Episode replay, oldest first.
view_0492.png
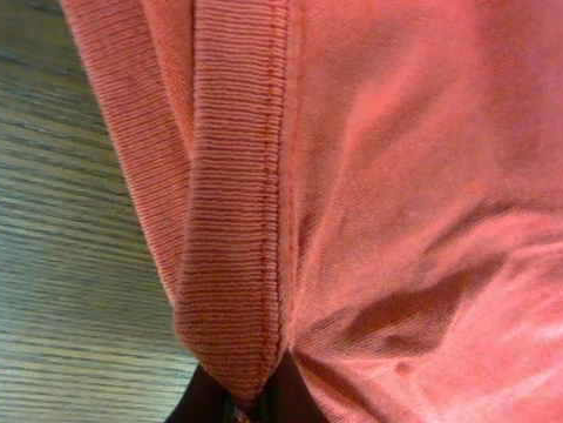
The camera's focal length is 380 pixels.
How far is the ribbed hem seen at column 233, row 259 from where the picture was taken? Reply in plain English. 3.1 inches from the camera.
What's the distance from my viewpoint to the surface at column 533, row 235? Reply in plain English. Maybe 4.5 inches.
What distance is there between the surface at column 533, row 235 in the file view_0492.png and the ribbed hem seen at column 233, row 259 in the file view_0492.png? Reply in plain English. Roughly 3.5 inches in a straight line.
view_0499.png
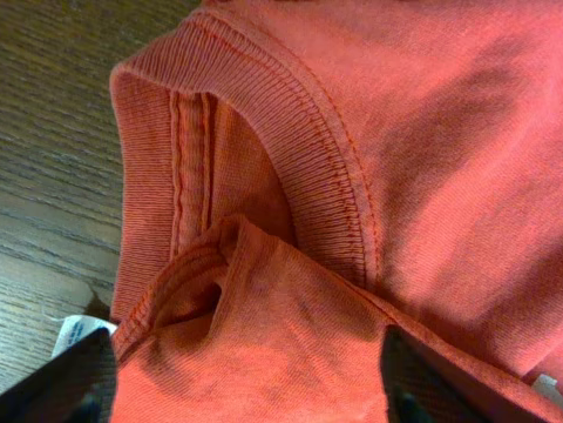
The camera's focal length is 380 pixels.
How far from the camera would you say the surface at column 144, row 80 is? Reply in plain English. Approximately 4.0 inches.
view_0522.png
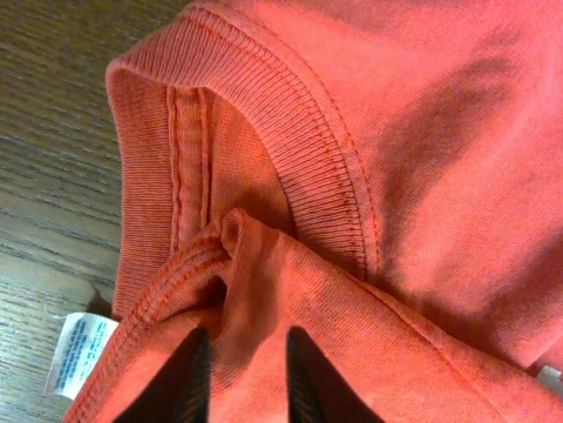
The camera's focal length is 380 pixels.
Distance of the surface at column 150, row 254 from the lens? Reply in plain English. Estimated at 4.4 inches.
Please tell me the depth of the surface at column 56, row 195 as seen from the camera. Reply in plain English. The surface at column 56, row 195 sits about 4.3 inches away.
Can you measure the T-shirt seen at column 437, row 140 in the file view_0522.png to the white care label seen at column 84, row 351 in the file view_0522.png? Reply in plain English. Best guess: 4.9 inches.
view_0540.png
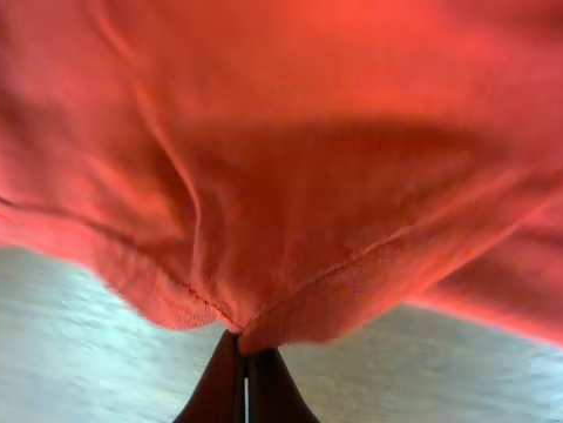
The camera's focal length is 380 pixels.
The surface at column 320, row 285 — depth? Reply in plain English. It's roughly 4.5 inches from the lens.
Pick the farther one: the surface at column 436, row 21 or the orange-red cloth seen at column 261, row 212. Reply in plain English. It would be the orange-red cloth seen at column 261, row 212.
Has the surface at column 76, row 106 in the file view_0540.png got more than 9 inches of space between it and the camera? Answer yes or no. no
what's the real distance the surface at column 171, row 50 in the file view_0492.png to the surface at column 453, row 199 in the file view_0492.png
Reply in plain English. roughly 3.1 inches
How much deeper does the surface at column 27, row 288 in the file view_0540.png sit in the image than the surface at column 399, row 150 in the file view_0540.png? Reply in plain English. Something like 2.4 inches.
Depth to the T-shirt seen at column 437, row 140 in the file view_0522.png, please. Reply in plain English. Its depth is about 4.4 inches.
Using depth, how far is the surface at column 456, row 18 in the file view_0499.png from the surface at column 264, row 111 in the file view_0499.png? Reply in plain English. ~2.2 inches
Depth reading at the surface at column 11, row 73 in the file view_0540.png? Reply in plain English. 4.8 inches.
